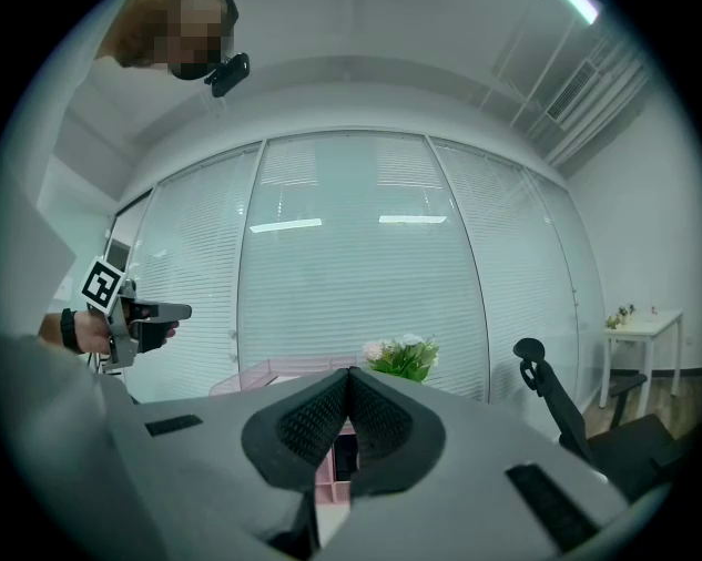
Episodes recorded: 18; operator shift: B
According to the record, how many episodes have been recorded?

18 episodes

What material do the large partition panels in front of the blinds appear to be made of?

Glass

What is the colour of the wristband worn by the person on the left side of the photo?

The wristband is black.

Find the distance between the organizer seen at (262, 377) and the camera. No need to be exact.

Approximately 0.47 meters.

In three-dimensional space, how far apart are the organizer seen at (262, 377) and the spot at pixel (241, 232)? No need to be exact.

They're about 0.64 meters apart.

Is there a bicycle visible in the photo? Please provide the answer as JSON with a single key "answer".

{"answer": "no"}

